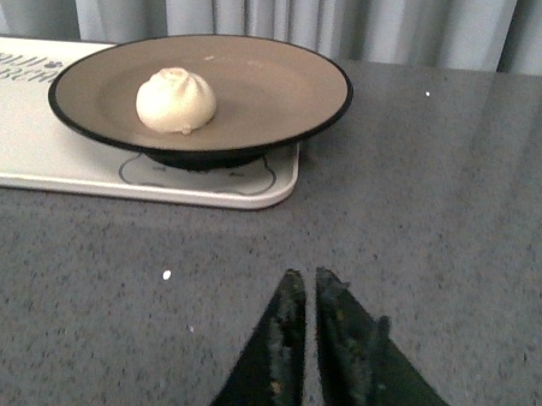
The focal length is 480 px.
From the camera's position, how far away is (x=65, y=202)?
1.033ft

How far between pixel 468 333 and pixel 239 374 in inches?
8.07

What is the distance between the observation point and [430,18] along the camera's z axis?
57.0 centimetres

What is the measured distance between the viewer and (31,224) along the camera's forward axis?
0.29 m

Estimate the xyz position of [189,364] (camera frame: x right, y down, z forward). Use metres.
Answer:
(-0.037, 0.073, 0.219)

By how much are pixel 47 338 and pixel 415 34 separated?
20.54 inches

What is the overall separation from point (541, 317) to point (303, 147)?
0.686 feet

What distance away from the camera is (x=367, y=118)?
0.45 m

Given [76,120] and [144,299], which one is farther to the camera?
[76,120]

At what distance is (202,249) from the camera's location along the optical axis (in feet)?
0.93

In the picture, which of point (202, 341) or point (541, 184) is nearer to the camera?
point (202, 341)

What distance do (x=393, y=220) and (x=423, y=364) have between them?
111 millimetres

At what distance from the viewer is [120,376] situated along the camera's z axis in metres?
0.21

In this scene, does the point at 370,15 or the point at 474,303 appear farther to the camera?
the point at 370,15

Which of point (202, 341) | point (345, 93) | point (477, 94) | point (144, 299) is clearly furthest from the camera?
point (477, 94)

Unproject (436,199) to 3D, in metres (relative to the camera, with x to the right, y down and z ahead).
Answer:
(0.117, -0.002, 0.340)

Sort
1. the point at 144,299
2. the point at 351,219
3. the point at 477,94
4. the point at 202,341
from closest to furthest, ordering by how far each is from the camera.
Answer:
1. the point at 202,341
2. the point at 144,299
3. the point at 351,219
4. the point at 477,94

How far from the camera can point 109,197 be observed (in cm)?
32.1

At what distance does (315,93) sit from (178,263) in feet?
0.63

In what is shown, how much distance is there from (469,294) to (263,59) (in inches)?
11.12

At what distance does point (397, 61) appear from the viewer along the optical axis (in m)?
0.58

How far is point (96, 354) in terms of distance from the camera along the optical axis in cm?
22.1

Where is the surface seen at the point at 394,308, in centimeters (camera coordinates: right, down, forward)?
(6.4, 5.4, 25.4)
